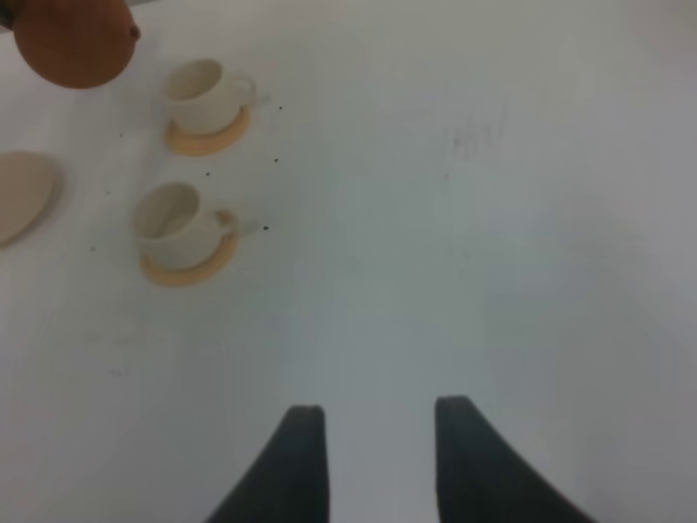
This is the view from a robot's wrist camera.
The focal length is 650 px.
Question: How much approach distance remains between the fingertips and the brown teapot, in mm? Return JSON.
Answer: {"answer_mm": 388}

Question: How should I move, left or right, to get my gripper in line with the brown teapot? Return JSON.
Answer: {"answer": "left"}

Question: Along the gripper frame's vertical axis, how far is the brown teapot from where the gripper points, in mm? Return JSON. Positive means up.
Answer: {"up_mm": 41}

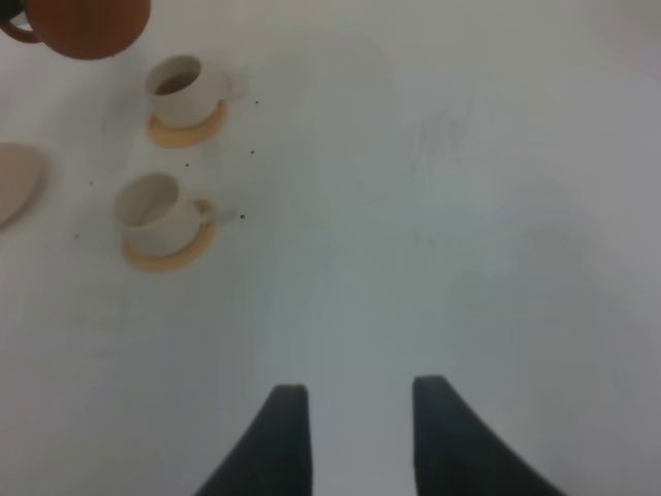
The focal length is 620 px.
Question: How much approach distance remains between the fingertips and the brown teapot, in mm? Return JSON.
Answer: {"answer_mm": 384}

Question: How should I move, left or right, to get my gripper in line with the brown teapot? Return JSON.
Answer: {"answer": "left"}

Question: Along the gripper frame's vertical axis, how far is the brown teapot from where the gripper points, in mm? Return JSON. Positive means up.
Answer: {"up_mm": 48}

